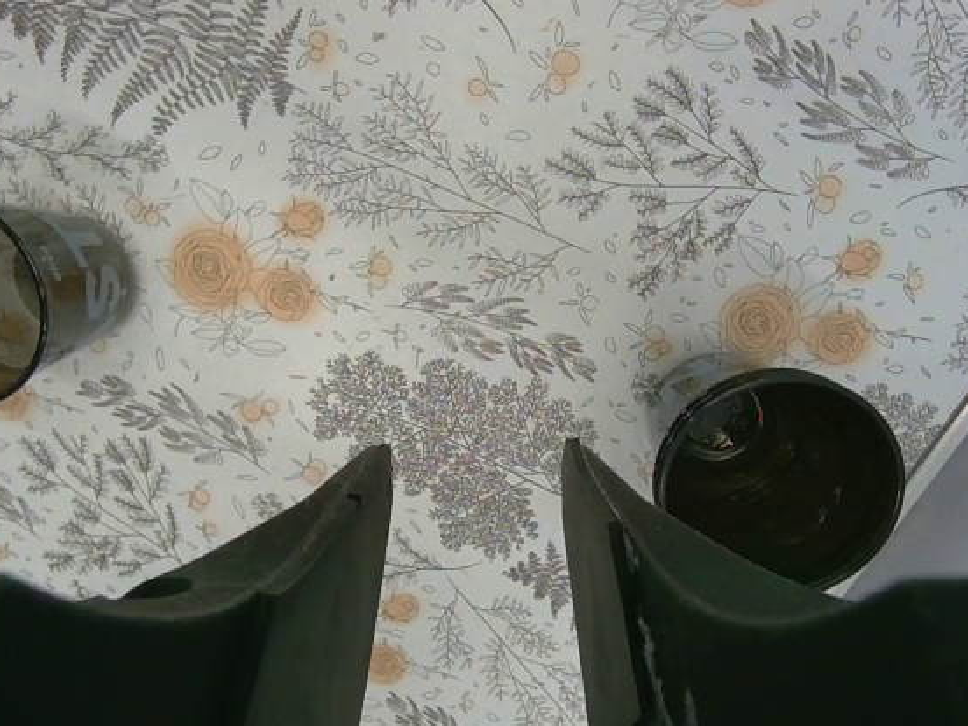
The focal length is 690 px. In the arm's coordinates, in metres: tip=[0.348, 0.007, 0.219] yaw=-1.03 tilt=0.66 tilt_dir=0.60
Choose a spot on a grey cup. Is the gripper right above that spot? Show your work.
Grey cup: at (0, 295)
Going straight down, the gripper lands at: (501, 325)
Error right in the image ≈ -0.260 m
Error up in the image ≈ 0.016 m
Image right, in the arm's axes = (cos(yaw), sin(yaw)) = (cos(-1.03), sin(-1.03)) = (0.515, -0.857)
Image up, in the arm's axes = (-sin(yaw), cos(yaw)) = (0.857, 0.515)
Move = error right · image right + error up · image up = -0.260 · (0.515, -0.857) + 0.016 · (0.857, 0.515) = (-0.120, 0.231) m
Goal = tip + move = (0.348, 0.007) + (-0.120, 0.231) = (0.228, 0.238) m
Length of the move = √((-0.120)² + 0.231²) = 0.260 m
Lined up (within 0.02 m)? 0.260 ≥ 0.02, so no
